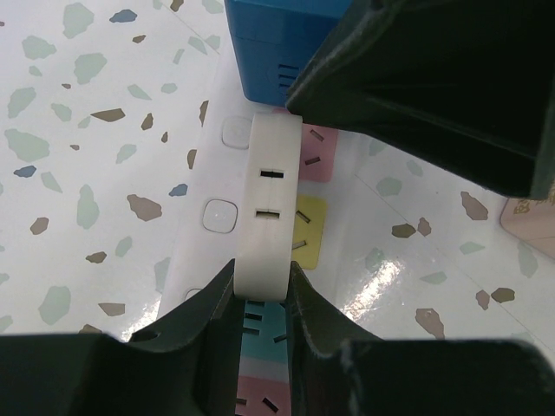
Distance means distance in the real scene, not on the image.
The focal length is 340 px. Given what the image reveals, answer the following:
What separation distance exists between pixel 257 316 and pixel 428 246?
0.105m

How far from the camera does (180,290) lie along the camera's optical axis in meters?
0.160

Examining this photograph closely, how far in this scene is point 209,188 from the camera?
167mm

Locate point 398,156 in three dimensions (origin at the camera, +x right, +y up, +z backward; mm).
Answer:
(69, 32, -200)

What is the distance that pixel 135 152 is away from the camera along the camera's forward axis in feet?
0.621

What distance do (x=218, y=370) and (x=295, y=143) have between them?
0.068 metres

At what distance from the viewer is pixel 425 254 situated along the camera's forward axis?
0.625ft

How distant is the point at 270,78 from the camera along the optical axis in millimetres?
147

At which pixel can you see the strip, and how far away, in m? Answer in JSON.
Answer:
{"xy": [310, 232], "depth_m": 0.160}

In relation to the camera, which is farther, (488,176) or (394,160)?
(394,160)

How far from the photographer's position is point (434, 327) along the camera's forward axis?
0.602 feet

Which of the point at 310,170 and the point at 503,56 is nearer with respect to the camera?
the point at 503,56

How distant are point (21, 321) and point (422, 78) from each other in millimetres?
208

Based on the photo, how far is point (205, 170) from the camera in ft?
0.557

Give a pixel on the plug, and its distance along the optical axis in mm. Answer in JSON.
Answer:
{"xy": [273, 204], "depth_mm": 102}

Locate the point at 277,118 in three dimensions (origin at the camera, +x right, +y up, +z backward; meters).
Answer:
(-0.002, 0.030, -0.109)

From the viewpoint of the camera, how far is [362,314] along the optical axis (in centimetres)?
18.2

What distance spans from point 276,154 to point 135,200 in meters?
0.112
